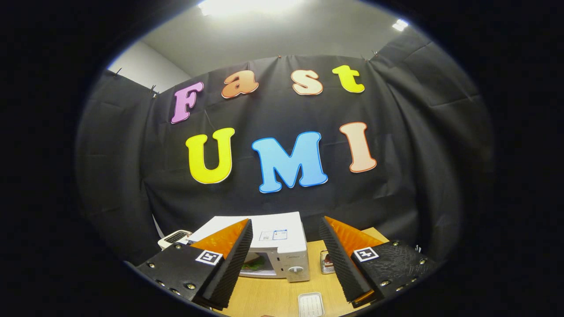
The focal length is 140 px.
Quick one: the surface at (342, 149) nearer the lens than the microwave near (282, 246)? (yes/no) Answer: no
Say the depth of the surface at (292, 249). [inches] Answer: approx. 11.9 in
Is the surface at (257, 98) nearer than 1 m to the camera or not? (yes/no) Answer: yes
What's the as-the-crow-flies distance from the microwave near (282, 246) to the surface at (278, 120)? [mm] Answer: approx. 623 mm
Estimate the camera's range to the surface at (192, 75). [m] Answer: approx. 1.482 m
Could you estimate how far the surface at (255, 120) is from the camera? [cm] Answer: approx. 69.0 cm
